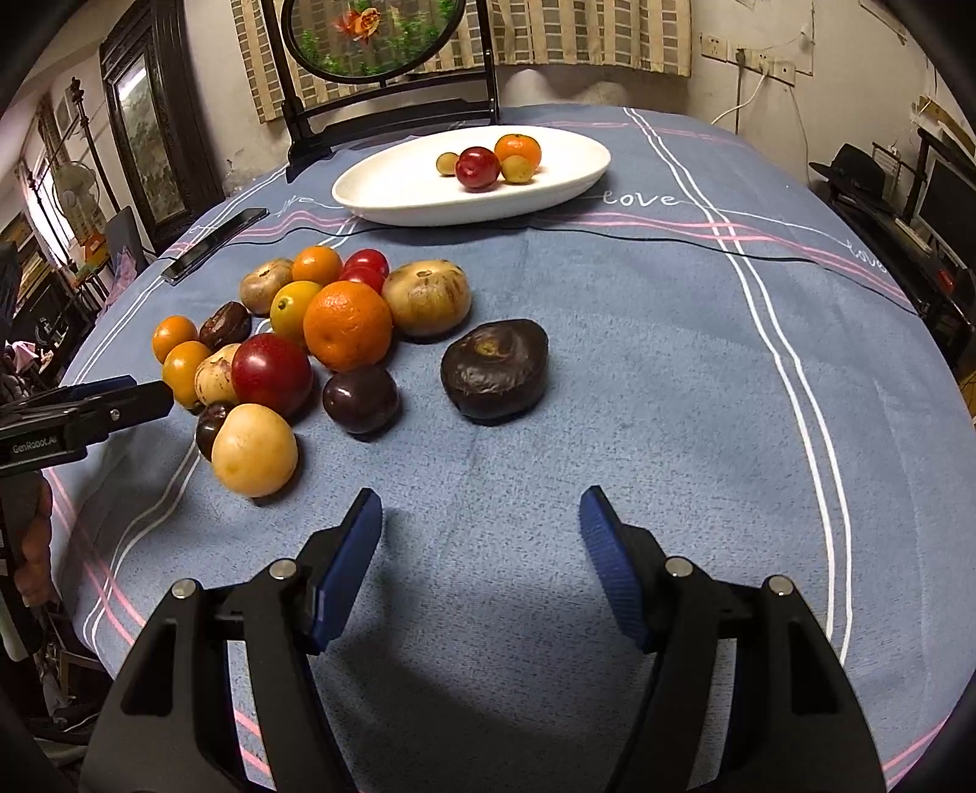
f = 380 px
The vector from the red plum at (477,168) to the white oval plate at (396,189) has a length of 101 mm.
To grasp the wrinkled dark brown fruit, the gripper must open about 44 mm.
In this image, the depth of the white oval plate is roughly 326 mm.
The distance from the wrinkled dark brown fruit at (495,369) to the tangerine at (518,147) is 260 mm.
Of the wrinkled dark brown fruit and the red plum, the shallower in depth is the wrinkled dark brown fruit.
